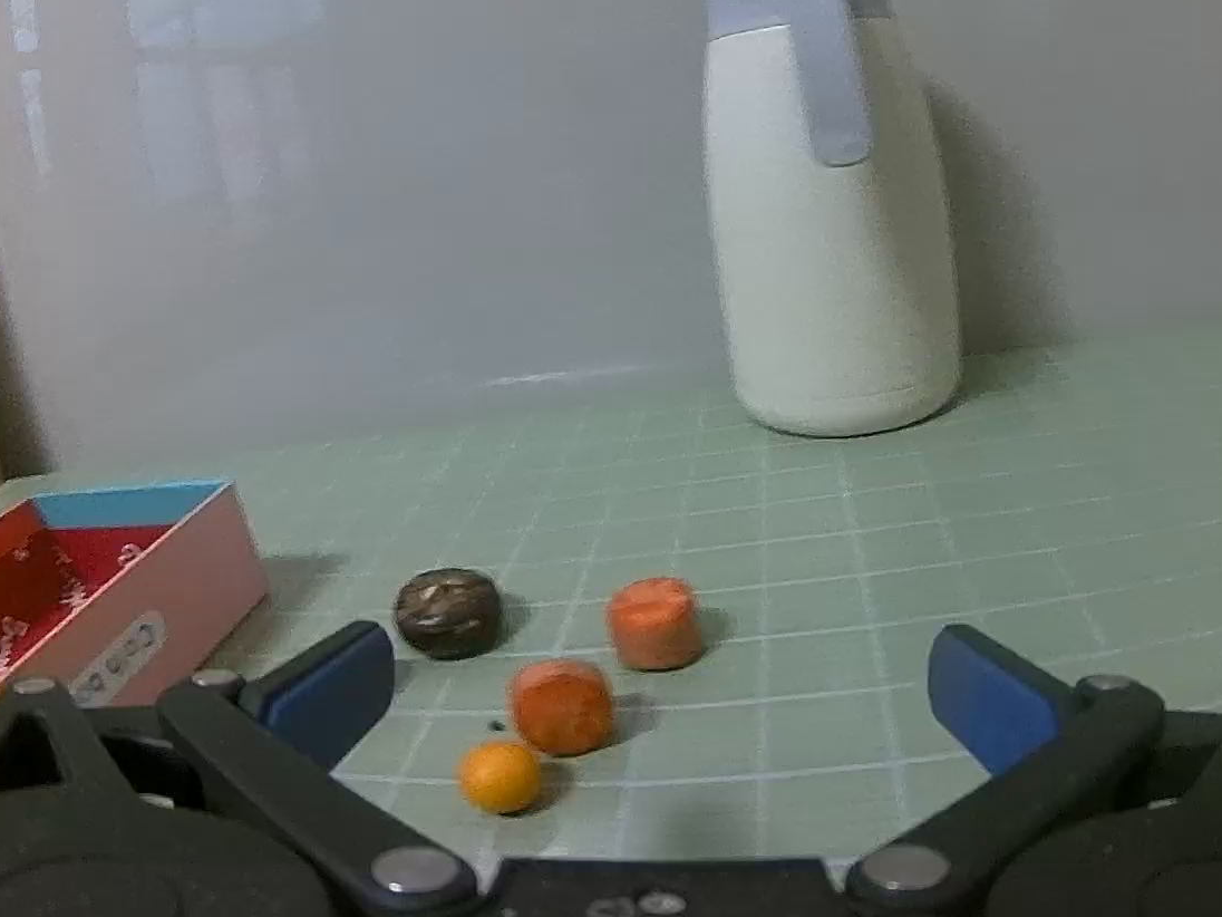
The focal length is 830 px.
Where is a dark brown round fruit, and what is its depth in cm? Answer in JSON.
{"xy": [451, 610], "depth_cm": 29.1}
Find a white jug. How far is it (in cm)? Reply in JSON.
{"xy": [835, 268], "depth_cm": 39.1}
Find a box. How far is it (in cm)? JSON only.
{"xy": [110, 590], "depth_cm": 25.9}
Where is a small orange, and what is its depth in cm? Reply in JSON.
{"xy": [501, 776], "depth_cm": 21.0}
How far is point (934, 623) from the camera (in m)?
0.27
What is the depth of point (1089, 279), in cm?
49.6
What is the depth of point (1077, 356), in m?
0.48
